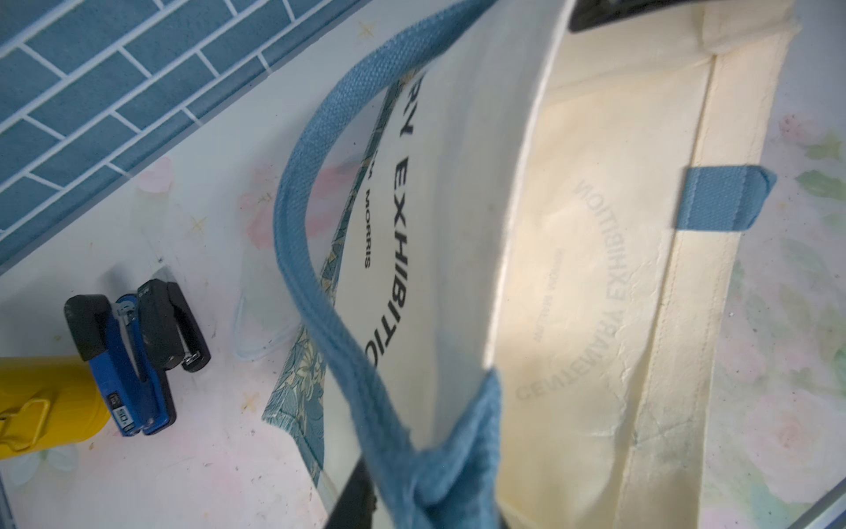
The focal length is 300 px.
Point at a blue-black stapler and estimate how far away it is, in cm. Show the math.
Position in the image: (148, 327)
Edges: (118, 299), (176, 416)
Apparent size = sqrt((176 - 118)**2 + (416 - 299)**2) = 131 px
Real size ~ 14.6 cm
Distance from the camera = focal length * real size / apparent size = 300 * 14.6 / 131 = 33.4 cm
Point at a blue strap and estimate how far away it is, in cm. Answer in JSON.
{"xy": [724, 197], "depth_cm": 19.4}
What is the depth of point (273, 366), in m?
0.336
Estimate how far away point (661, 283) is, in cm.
21.6
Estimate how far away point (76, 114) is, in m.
0.352
